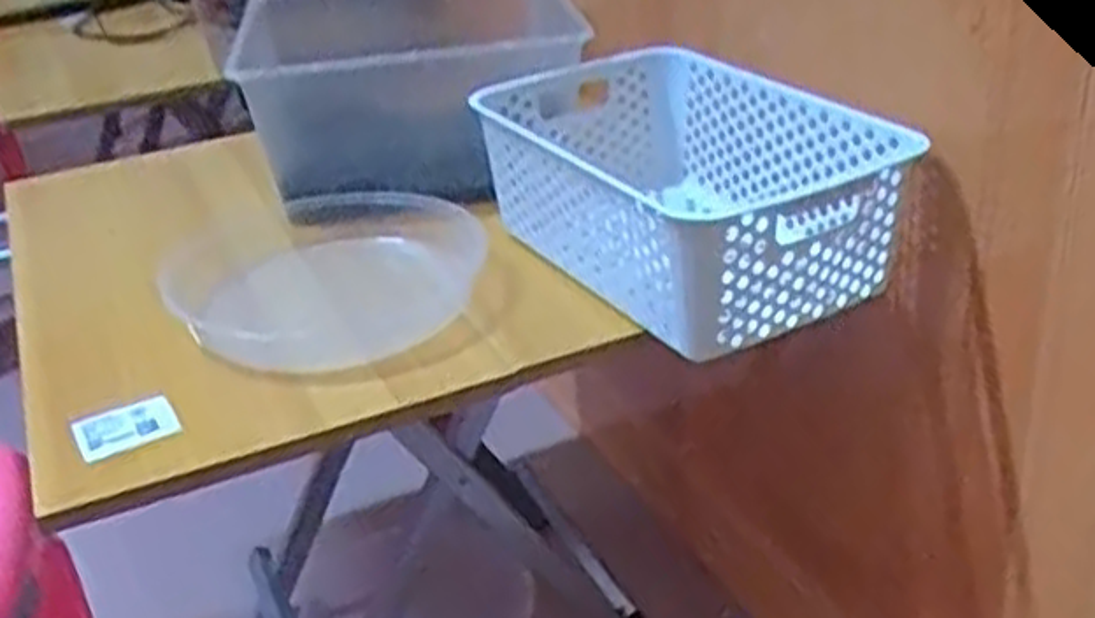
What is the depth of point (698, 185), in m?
0.782
